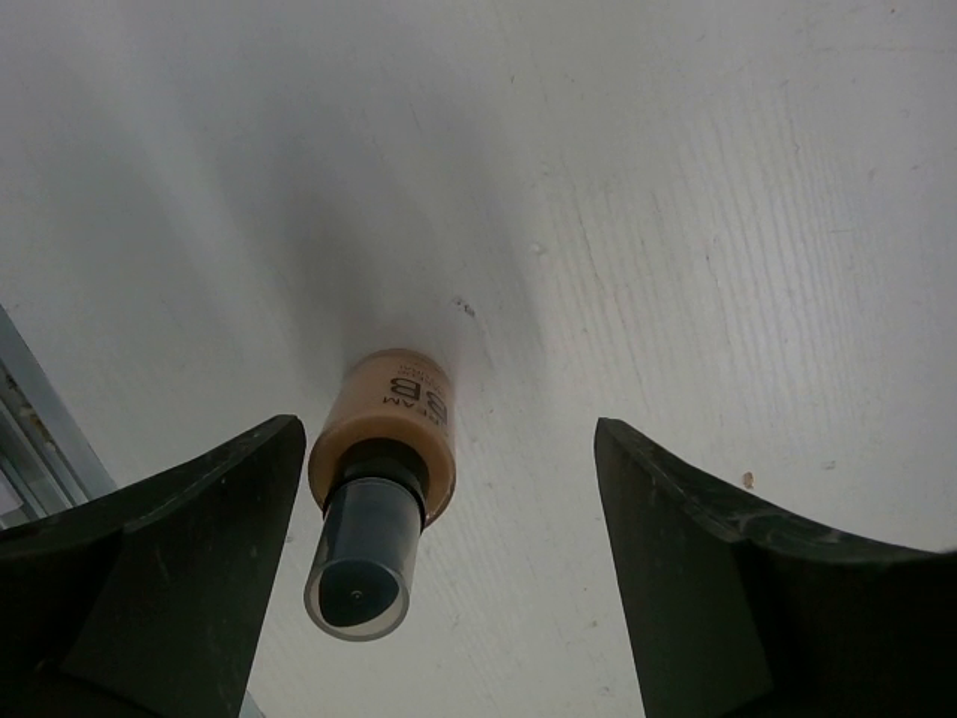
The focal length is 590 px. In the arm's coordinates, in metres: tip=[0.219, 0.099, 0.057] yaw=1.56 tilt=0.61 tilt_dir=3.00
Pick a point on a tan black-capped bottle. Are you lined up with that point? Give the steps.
Tan black-capped bottle: pixel (383, 455)
Where the gripper would land if it went straight down: (446, 430)
Gap right in the image ≈ -0.015 m
Gap up in the image ≈ -0.001 m
Image right, in the arm's axes = (cos(yaw), sin(yaw)) = (cos(1.56), sin(1.56)) = (0.011, 1.000)
Image up, in the arm's axes = (-sin(yaw), cos(yaw)) = (-1.000, 0.011)
Move = gap right × image right + gap up × image up = -0.015 × (0.011, 1.000) + (-0.001) × (-1.000, 0.011) = (0.001, -0.015) m
Target = tip + move = (0.219, 0.099) + (0.001, -0.015) = (0.220, 0.084) m
Length of the move = √(0.001² + (-0.015)²) = 0.015 m
Lined up (within 0.02 m)? 0.015 < 0.02, so yes
